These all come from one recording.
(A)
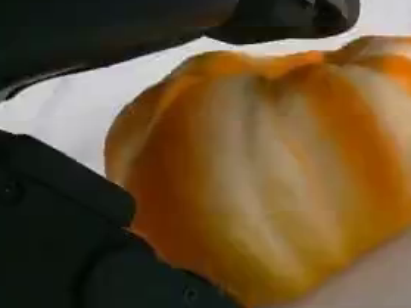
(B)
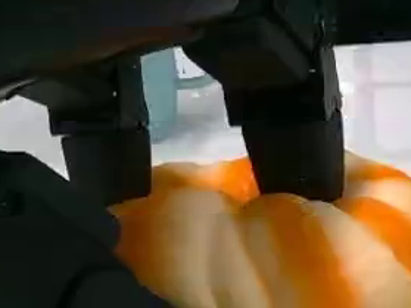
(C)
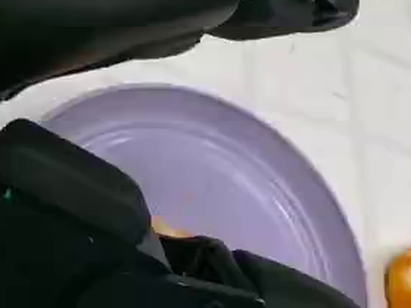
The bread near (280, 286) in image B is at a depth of 0.128 meters.
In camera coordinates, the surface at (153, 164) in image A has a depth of 0.143 meters.
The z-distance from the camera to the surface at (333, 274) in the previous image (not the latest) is 0.130 meters.
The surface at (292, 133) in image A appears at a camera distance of 0.140 meters.
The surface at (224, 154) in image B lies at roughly 0.306 meters from the camera.
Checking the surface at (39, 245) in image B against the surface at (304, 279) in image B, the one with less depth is the surface at (39, 245) in image B.
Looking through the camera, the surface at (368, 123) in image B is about 0.313 meters away.
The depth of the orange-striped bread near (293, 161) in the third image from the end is 0.139 meters.
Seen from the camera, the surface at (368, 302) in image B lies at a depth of 0.128 meters.
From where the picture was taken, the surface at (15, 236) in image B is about 0.087 meters away.
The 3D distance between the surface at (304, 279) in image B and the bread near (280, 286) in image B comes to 0.006 meters.
